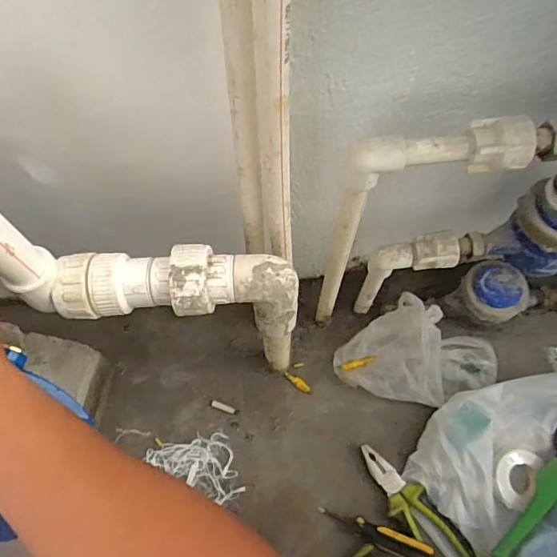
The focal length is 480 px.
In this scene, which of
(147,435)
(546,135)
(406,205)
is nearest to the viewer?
(546,135)

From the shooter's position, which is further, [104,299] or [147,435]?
[147,435]

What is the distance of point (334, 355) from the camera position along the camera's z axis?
0.689 m

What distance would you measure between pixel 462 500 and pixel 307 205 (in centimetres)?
40.2

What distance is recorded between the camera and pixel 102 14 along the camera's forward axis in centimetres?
32.9

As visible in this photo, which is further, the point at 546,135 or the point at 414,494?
the point at 414,494

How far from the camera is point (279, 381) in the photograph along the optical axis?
68.0 cm

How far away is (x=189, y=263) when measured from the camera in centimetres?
39.2

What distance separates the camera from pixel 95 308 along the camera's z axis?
401mm

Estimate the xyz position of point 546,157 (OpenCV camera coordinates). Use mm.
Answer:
(220, -100, 394)

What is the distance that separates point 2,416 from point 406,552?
488mm

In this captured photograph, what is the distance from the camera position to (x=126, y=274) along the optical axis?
0.403 metres

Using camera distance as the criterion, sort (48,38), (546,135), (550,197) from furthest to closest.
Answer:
(550,197) > (546,135) > (48,38)

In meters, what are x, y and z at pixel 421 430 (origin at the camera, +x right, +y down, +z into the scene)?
(0.193, 0.204, 0.647)

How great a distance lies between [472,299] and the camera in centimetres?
67.9

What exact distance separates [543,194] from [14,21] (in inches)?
19.47

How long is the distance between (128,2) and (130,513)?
0.322 m

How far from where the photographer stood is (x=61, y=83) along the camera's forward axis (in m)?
0.368

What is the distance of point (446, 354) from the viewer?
66.4 centimetres

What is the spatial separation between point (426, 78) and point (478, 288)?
364mm

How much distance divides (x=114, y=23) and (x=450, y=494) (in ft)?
1.990

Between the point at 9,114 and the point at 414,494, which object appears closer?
the point at 9,114

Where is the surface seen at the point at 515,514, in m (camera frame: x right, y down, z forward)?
(0.282, 0.280, 0.570)
